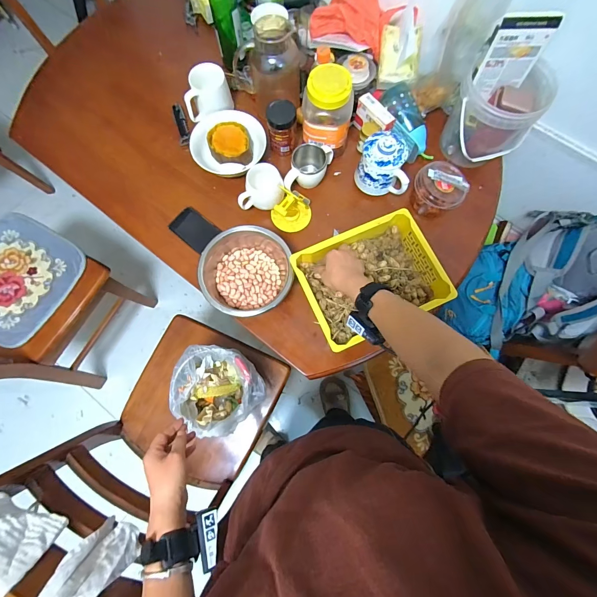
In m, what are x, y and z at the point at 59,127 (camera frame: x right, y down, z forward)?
(-0.601, -0.430, 0.743)

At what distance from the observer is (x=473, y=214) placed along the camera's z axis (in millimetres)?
691

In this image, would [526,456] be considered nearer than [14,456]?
Yes

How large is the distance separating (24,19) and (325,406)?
183.5cm

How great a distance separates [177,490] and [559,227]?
3.347ft

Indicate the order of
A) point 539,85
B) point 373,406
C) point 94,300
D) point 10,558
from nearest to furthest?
1. point 10,558
2. point 539,85
3. point 373,406
4. point 94,300

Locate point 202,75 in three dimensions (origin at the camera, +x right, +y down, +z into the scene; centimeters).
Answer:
(-23.1, -53.6, 70.9)

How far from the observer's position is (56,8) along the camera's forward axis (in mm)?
1751

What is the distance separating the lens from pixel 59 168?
0.708 metres

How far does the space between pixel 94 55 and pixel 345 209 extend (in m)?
0.861

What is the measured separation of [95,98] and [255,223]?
570mm

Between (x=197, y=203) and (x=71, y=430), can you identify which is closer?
(x=197, y=203)

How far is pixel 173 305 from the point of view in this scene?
145.2 cm

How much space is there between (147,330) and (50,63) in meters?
1.019

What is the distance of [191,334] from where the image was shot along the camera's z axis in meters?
0.983

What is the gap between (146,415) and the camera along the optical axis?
893 millimetres

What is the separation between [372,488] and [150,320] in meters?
1.406

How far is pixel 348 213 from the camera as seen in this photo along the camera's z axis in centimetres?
73.0

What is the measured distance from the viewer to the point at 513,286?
0.838 meters

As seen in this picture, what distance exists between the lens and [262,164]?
0.672 metres

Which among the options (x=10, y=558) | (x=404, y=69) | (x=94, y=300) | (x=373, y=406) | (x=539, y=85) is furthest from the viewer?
(x=94, y=300)

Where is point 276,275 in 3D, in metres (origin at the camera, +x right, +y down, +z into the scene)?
(-0.050, -0.054, 0.685)
